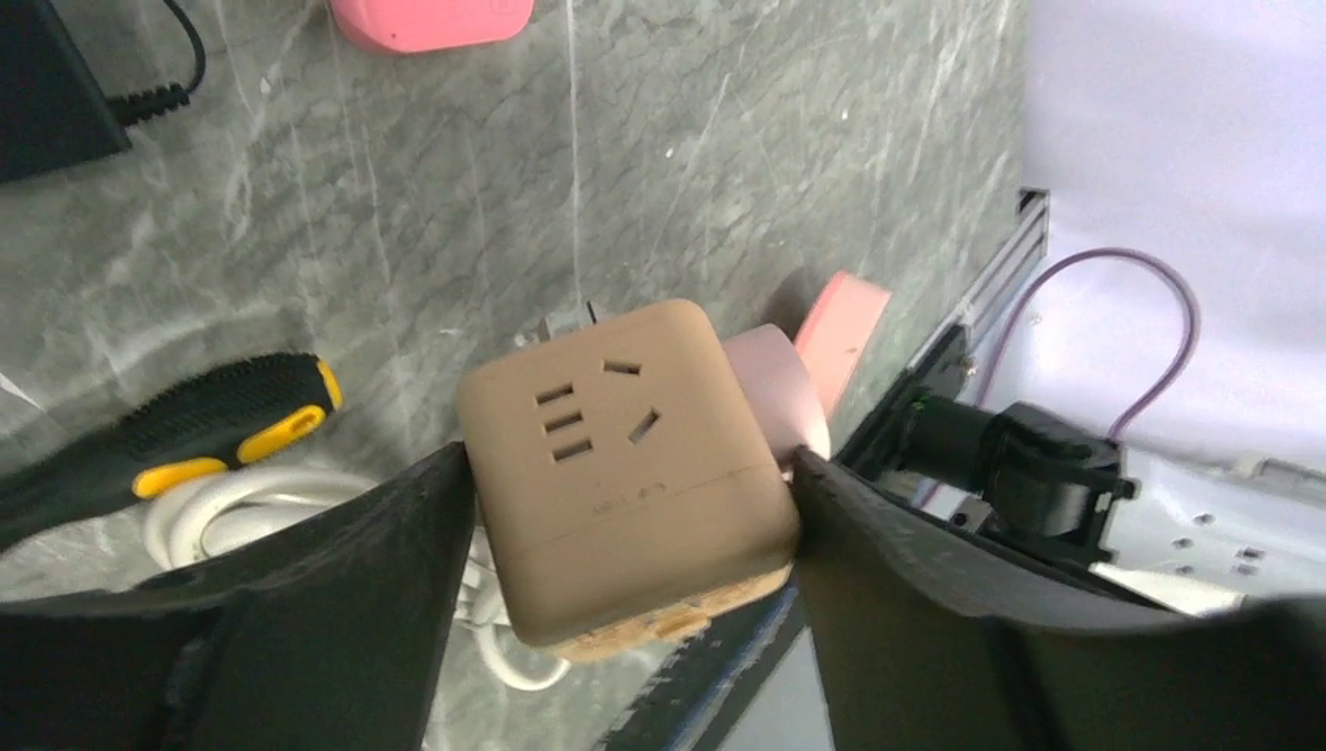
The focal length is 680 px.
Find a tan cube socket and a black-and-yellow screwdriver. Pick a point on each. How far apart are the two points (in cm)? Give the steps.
Tan cube socket: pixel (632, 488), depth ~ 12.2 cm
Black-and-yellow screwdriver: pixel (246, 407), depth ~ 16.8 cm
Offset across the image ~ 10.0 cm
Depth offset = 16.8 - 12.2 = 4.6 cm
Straight-line distance = sqrt(offset across the image**2 + depth offset**2) = sqrt(10.0**2 + 4.6**2) = 11.0 cm
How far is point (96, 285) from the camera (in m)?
0.15
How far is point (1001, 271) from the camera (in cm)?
60.3
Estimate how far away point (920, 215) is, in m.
0.46
